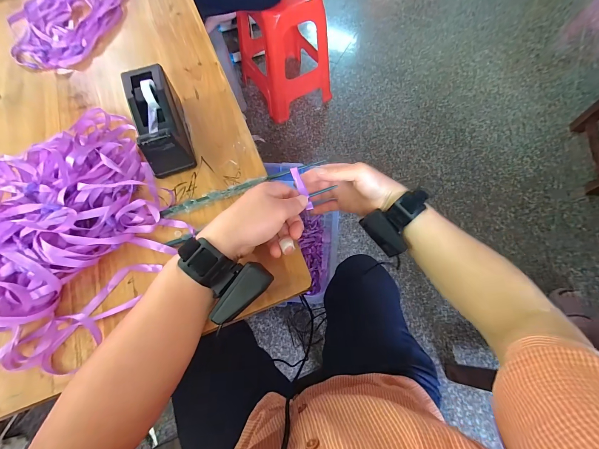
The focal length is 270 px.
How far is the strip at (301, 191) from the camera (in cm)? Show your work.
Opposite edges: (292, 167), (311, 209)
Physical size ≈ 6.4 cm
Size in the image = sqrt((311 - 292)^2 + (209 - 167)^2) = 46 px
Depth = focal length * physical size / size in the image = 270 * 6.4 / 46 = 37.6 cm
